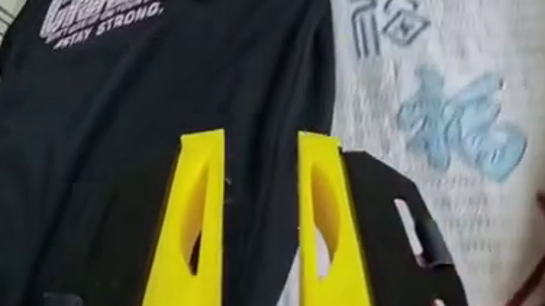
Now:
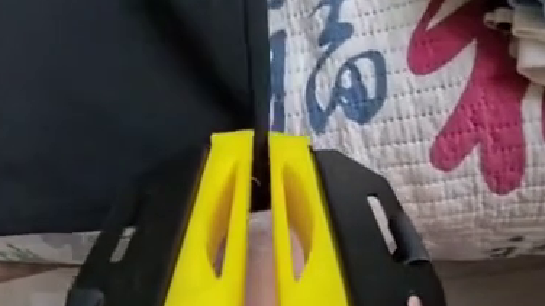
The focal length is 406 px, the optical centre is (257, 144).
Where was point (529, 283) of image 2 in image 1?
out of view
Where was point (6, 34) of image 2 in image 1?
[84, 172]
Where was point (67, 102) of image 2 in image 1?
hidden
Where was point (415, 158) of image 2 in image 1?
out of view
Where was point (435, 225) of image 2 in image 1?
out of view
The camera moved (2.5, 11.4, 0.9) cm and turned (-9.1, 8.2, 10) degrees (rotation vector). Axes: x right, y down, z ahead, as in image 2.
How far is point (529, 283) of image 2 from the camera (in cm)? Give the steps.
Match in image 1: out of view, so can't triangulate
Depth by eye ≈ 57.1 cm
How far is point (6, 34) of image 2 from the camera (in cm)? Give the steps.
Match in image 1: (84, 172)
Lens distortion: too large to triangulate
Depth by eye ≈ 35.6 cm
